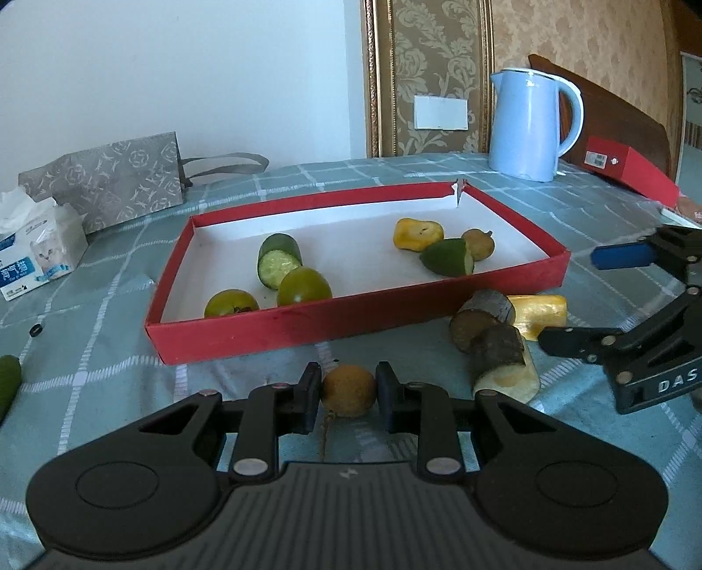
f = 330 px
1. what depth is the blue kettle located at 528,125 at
515 mm
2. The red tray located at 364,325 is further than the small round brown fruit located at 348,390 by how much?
71 mm
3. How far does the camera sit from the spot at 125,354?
189 mm
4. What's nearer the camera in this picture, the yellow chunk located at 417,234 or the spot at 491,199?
The yellow chunk located at 417,234
